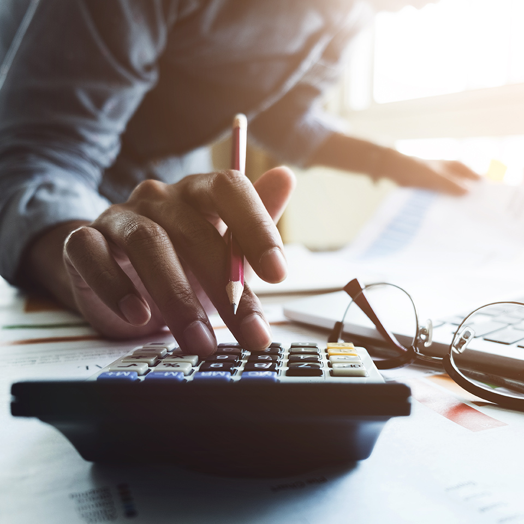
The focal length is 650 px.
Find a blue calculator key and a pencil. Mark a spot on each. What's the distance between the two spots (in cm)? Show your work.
Blue calculator key: at (165, 376), depth ~ 26.6 cm
Pencil: at (233, 244), depth ~ 36.7 cm
Difference across the image ~ 6.1 cm
Depth difference = 36.7 - 26.6 = 10.1 cm
Straight-line distance = sqrt(difference across the image**2 + depth difference**2) = sqrt(6.1**2 + 10.1**2) = 11.8 cm
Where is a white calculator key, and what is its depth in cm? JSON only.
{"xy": [129, 367], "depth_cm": 28.1}
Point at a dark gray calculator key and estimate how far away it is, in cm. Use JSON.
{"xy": [304, 369], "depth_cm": 28.3}
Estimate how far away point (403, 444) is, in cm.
27.9
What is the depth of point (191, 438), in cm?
24.4
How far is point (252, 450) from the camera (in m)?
0.25
